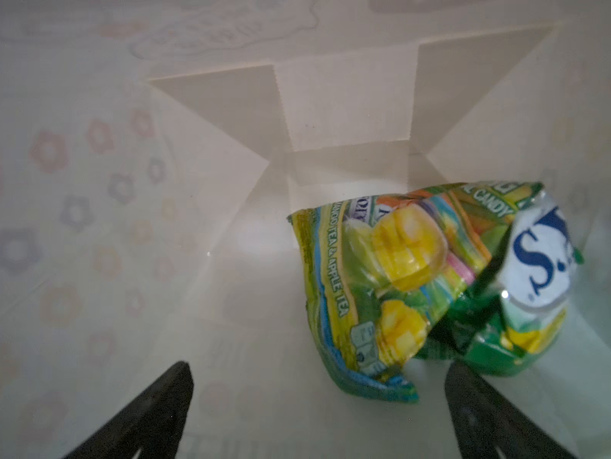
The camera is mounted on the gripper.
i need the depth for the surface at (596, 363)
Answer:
4.5 inches.
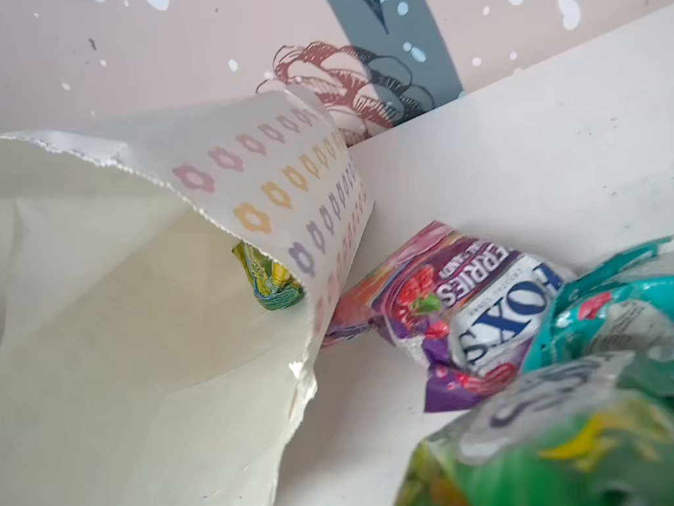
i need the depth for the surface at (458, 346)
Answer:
7.6 inches.
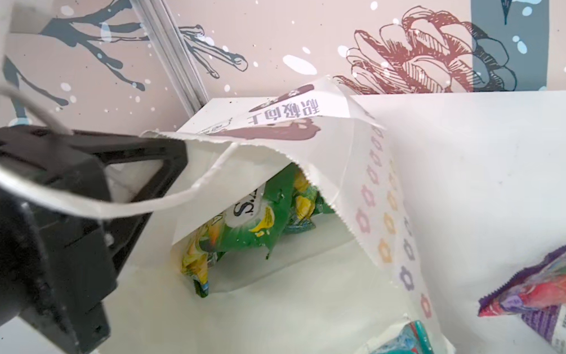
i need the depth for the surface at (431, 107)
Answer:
20.1 inches.
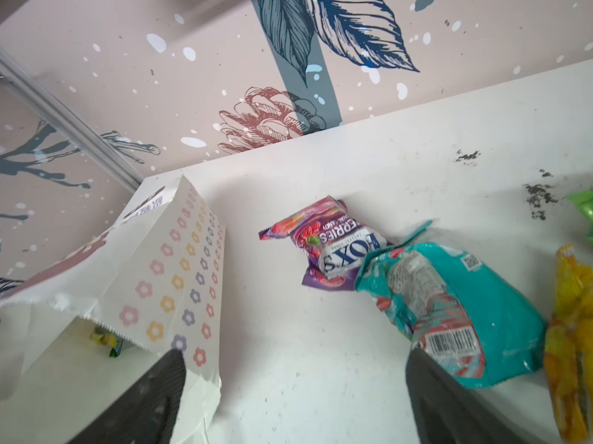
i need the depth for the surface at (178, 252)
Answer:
10.3 inches.
